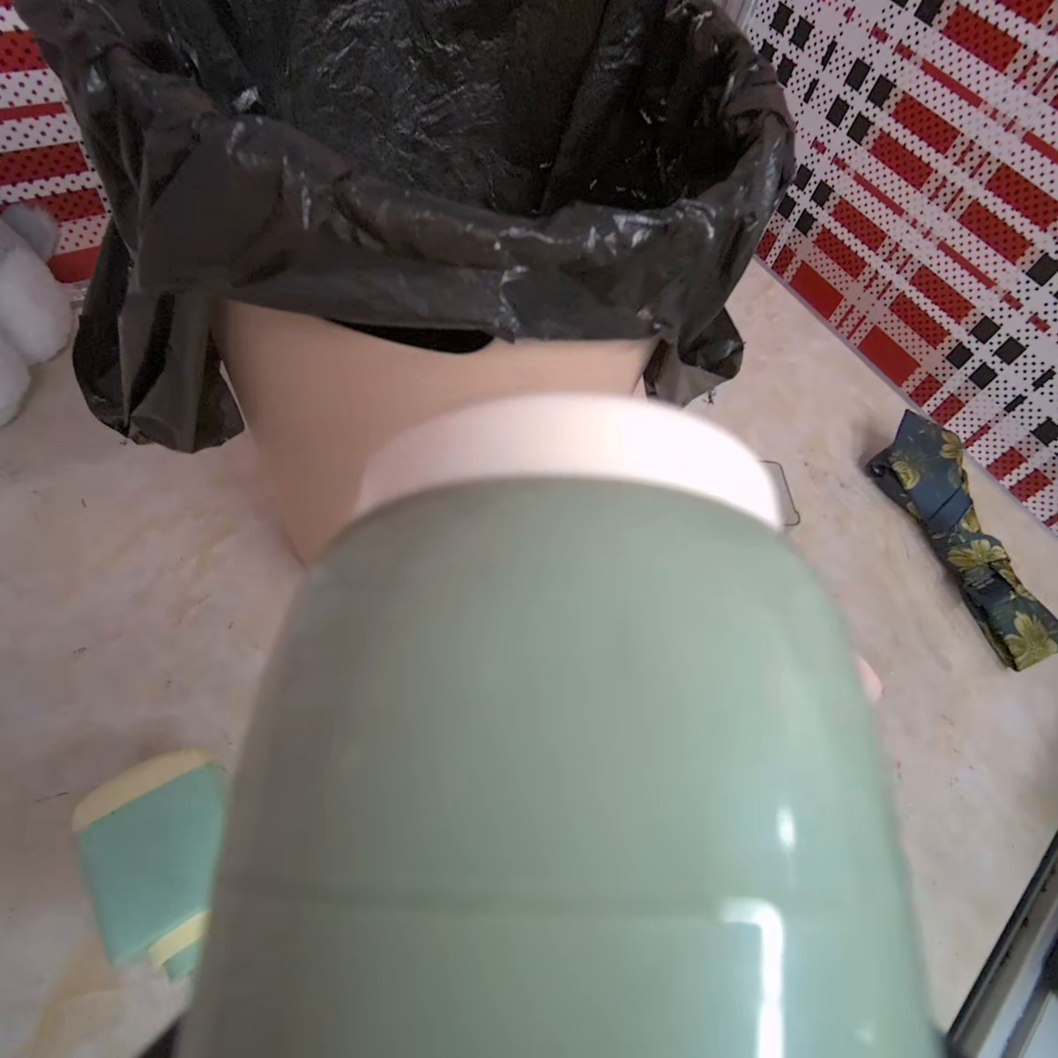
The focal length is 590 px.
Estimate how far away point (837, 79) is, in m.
0.625
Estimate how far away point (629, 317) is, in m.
0.171
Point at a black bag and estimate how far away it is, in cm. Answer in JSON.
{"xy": [510, 170], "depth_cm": 33.0}
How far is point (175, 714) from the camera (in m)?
0.336
